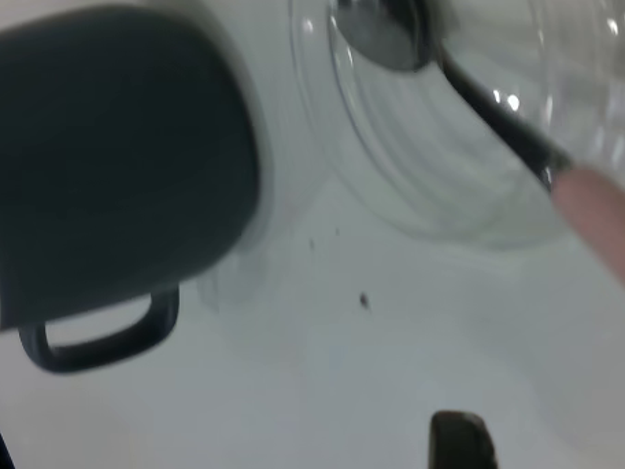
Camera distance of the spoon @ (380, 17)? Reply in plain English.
The scene depth at the spoon @ (380, 17) is 19.4 cm.
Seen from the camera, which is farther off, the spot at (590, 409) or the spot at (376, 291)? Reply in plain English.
When the spot at (590, 409) and the spot at (376, 291) are compared by camera distance, the farther is the spot at (376, 291).
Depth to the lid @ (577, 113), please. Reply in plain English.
From where the picture was taken, the lid @ (577, 113) is about 16.7 cm away.
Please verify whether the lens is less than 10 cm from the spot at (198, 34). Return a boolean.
false
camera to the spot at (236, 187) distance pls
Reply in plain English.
From the viewpoint of this photo, the spot at (236, 187) is 25.7 cm away.
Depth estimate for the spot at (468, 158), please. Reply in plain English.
The photo places the spot at (468, 158) at a depth of 19.4 cm.
